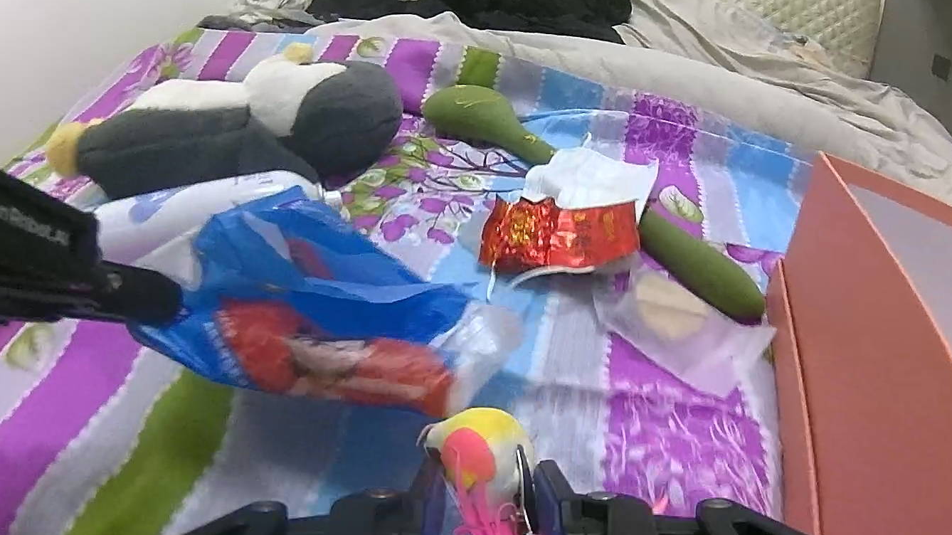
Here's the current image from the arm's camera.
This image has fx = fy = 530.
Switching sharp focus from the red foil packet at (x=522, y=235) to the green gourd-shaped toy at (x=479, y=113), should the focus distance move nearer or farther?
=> farther
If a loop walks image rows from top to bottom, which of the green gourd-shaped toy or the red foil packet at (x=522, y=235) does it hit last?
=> the red foil packet
